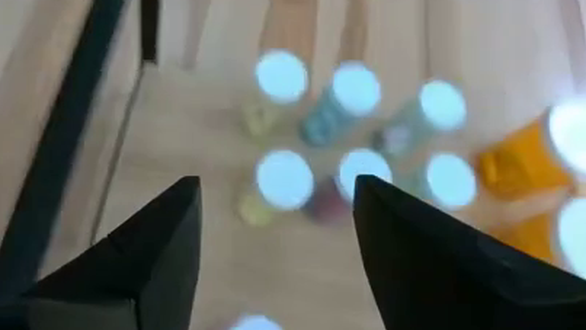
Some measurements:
(1) The caps located at (284, 173) within 20 cm of the fingers' ends?
A: Yes B: No
Solution: A
